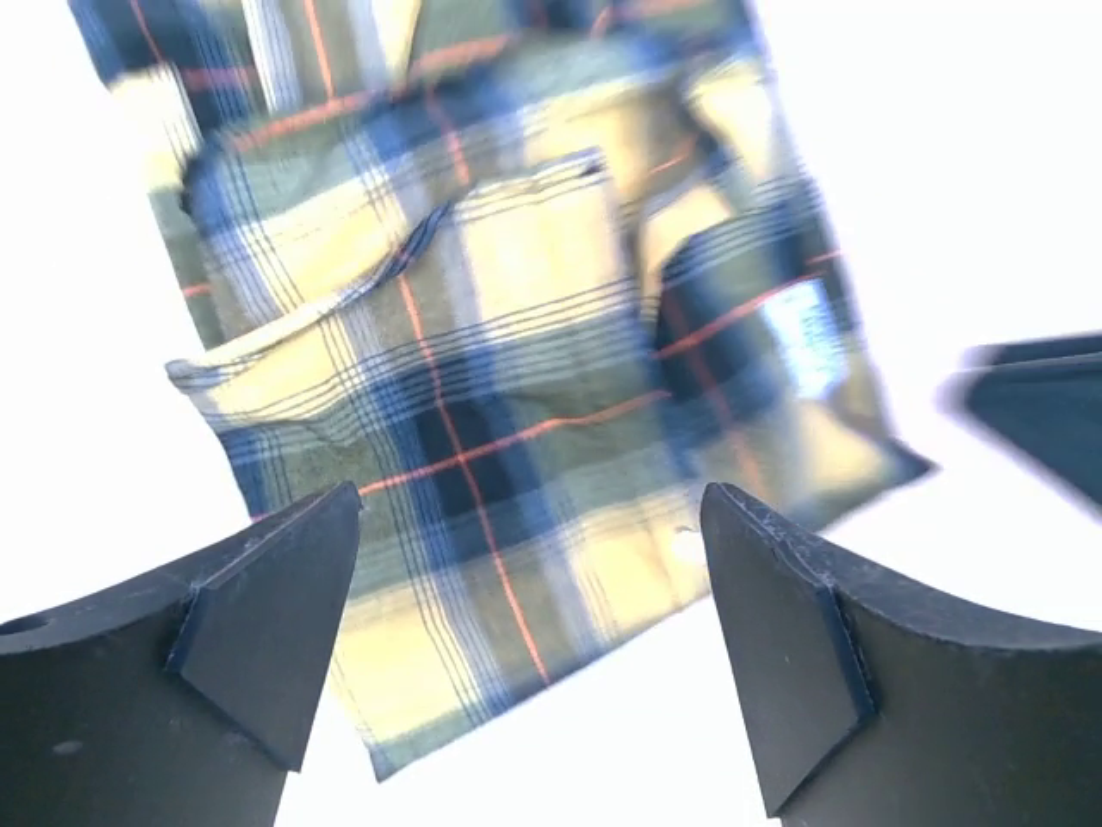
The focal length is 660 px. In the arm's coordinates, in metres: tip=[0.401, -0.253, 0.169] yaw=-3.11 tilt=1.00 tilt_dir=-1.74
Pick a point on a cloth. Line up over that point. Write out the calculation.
Cloth: at (529, 297)
Going straight down, the gripper lands at: (455, 490)
Gap right in the picture ≈ 0.027 m
Gap up in the picture ≈ 0.078 m
Picture right, in the arm's axes = (cos(yaw), sin(yaw)) = (cos(-3.11), sin(-3.11)) = (-1.000, -0.032)
Picture up, in the arm's axes = (-sin(yaw), cos(yaw)) = (0.032, -1.000)
Move = gap right · picture right + gap up · picture up = 0.027 · (-1.000, -0.032) + 0.078 · (0.032, -1.000) = (-0.025, -0.079) m
New position = tip + move = (0.401, -0.253) + (-0.025, -0.079) = (0.376, -0.332) m
Length of the move = √((-0.025)² + (-0.079)²) = 0.083 m
Already lined up (within 0.02 m)? 0.083 ≥ 0.02, so no
